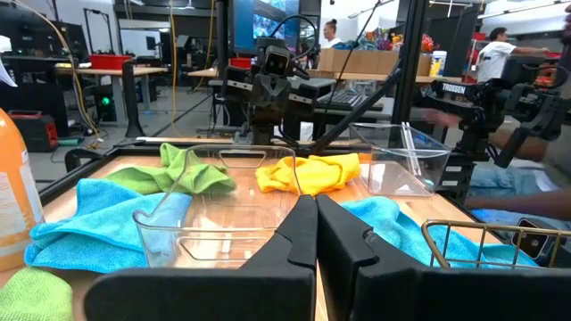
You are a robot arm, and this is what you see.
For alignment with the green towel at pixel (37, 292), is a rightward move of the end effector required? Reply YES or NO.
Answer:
NO.
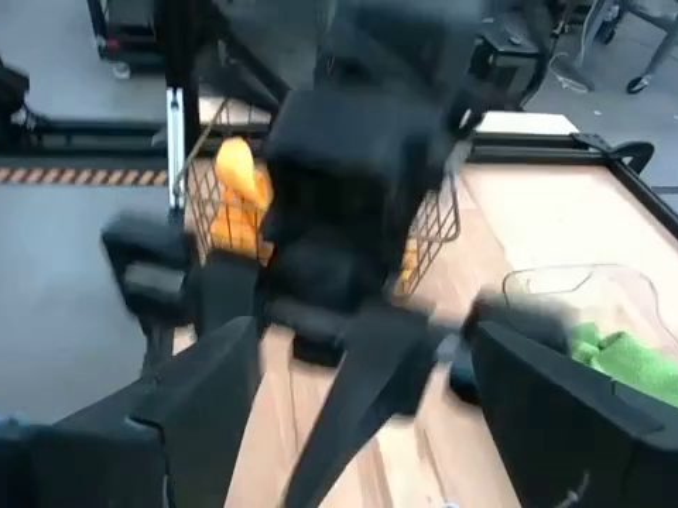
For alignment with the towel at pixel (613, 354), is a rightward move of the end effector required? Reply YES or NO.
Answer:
YES.
